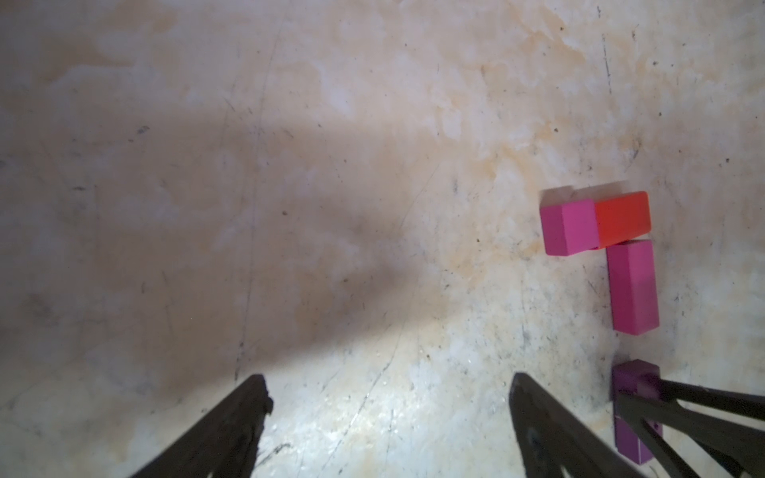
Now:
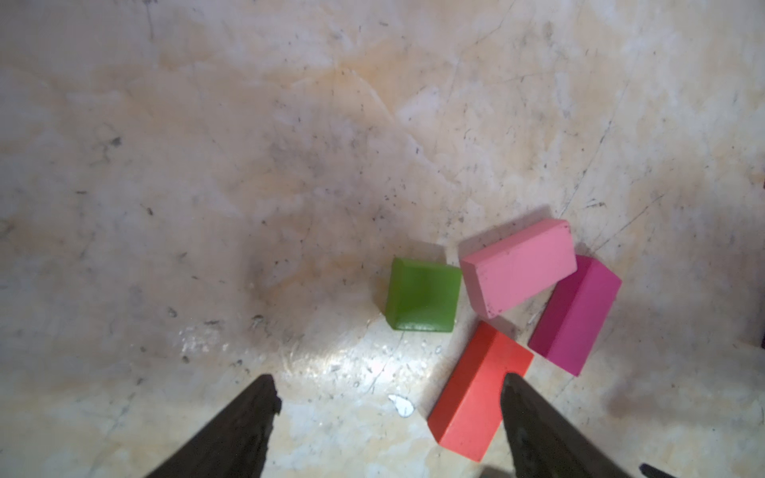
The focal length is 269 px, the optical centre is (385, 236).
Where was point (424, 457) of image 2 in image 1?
out of view
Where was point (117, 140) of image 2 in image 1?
out of view
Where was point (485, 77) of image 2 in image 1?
out of view
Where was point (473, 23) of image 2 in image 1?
out of view
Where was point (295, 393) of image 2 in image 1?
out of view
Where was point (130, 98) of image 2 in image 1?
out of view
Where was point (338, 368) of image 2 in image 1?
out of view
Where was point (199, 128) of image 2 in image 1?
out of view
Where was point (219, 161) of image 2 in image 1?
out of view
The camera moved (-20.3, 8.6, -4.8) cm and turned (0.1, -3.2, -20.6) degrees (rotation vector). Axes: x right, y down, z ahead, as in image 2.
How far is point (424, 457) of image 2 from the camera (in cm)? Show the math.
In image 1: out of view, so can't triangulate
Estimated depth ~ 14.7 cm
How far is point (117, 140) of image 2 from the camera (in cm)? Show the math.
In image 1: out of view, so can't triangulate
Estimated depth ~ 9.7 cm
